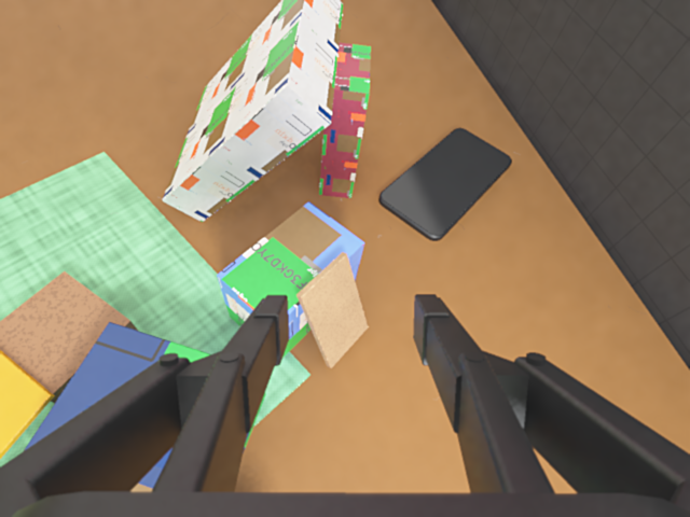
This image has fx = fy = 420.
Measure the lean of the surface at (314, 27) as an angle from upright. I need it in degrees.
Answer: 49 degrees.
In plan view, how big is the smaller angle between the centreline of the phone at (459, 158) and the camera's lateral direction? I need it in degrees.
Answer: 49 degrees.
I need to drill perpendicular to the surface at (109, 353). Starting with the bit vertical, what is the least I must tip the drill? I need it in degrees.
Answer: 0 degrees.
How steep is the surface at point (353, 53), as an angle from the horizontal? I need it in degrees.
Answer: 0 degrees.
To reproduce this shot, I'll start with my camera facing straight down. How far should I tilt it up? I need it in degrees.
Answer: 33 degrees.
